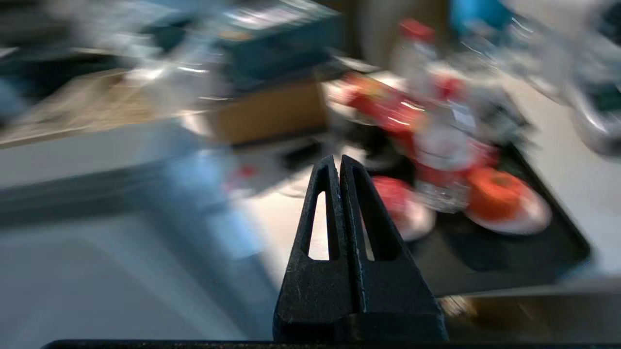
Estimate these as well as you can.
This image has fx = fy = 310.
**From this vantage point, how far off is the point at (416,230)?
[A] 829 millimeters
[B] 497 millimeters
[C] 298 millimeters**
[B] 497 millimeters

**Between the point at (500,141) and the black tray at (509,257), how far is it?
[A] 231 millimeters
[B] 1038 millimeters
[C] 490 millimeters**
[A] 231 millimeters

**Can you tell if the point at (512,153) is closer to the camera than the black tray at (509,257)?
[A] No
[B] Yes**
[A] No

**how far past the point at (494,212) is the point at (500,141), depth-wise
[A] 107 millimeters
[B] 67 millimeters**
[A] 107 millimeters

